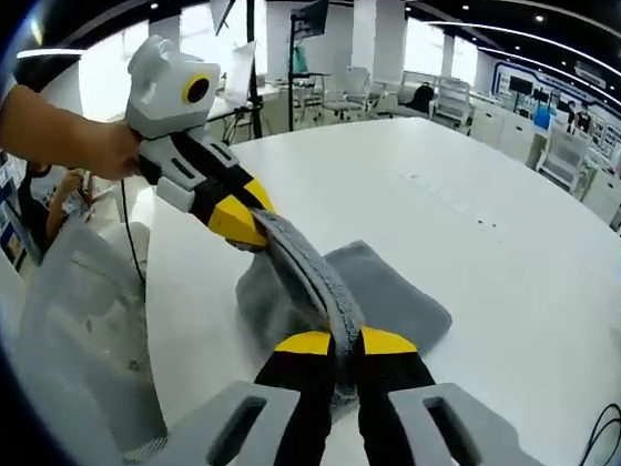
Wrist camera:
depth of the point at (372, 33)
(in metres) Round it.
2.99 metres

From the camera's viewpoint, is the point at (184, 214) closer in than the point at (266, 250)?
No

Kindly provide the distance between the point at (184, 214) and the point at (266, 250). (in metres) Round it.
0.36 metres

From the point at (369, 215), how far is the point at (334, 109)? (in metres) Round it.
2.85 metres

Which lies at the greater depth: the point at (245, 406) or the point at (505, 151)?
The point at (505, 151)

Give the depth of the point at (334, 109) relative to the camera. (in metres) Round it.
2.76 metres

Is the point at (369, 215) less than 0.29 metres out from the lens?
No

Quick check: how far is the point at (372, 33) from the point at (245, 406)? (in metres) Round it.
4.78 metres

